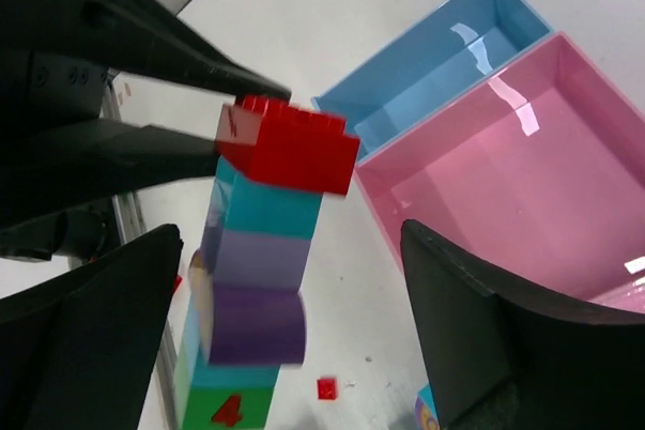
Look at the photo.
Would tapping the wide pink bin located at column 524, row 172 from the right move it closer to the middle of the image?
Yes.
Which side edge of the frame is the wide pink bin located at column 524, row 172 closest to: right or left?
Right.
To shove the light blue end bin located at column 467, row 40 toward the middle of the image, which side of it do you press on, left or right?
Right.
